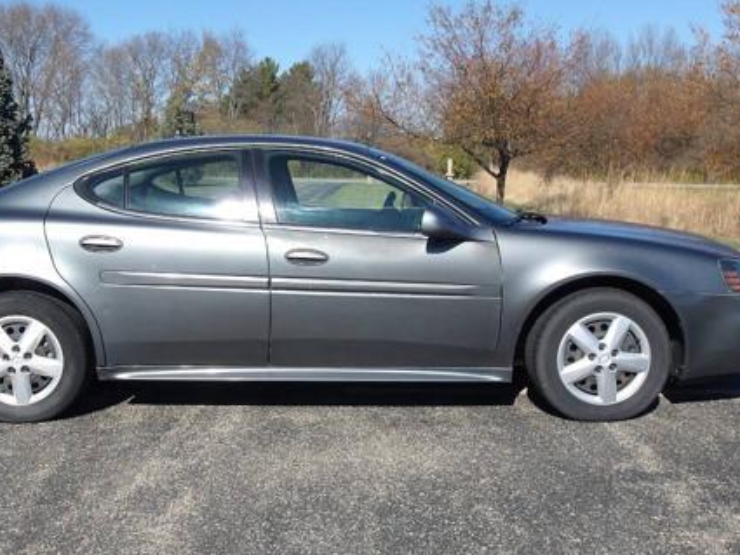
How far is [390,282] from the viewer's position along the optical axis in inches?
160

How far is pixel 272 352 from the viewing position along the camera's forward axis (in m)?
4.10

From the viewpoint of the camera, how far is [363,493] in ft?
10.9

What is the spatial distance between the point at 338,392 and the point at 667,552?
2.28 meters

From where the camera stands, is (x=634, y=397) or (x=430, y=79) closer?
(x=634, y=397)

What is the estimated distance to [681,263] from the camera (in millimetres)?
4287

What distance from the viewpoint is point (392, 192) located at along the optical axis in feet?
14.1

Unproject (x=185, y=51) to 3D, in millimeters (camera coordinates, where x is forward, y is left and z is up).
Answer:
(59074, 13930, 17062)

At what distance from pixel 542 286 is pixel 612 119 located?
79.8ft

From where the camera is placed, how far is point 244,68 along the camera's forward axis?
63.2 m

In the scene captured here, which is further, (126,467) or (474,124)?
(474,124)

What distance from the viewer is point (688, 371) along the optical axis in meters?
4.31

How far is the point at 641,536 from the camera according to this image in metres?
3.02

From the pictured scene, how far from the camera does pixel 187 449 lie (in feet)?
12.3

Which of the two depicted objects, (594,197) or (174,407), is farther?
(594,197)

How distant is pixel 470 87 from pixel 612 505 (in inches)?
614

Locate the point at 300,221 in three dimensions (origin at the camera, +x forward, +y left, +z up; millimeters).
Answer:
(4147, 368, 293)

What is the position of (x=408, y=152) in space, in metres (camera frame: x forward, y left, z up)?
(19.46, -0.92, 3.05)

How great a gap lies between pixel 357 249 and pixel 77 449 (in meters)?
1.70

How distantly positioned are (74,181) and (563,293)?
2.69 m

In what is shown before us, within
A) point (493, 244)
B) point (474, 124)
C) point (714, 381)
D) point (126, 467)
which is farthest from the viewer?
point (474, 124)

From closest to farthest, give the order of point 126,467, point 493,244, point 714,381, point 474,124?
point 126,467 → point 493,244 → point 714,381 → point 474,124

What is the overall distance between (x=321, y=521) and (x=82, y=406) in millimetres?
1963
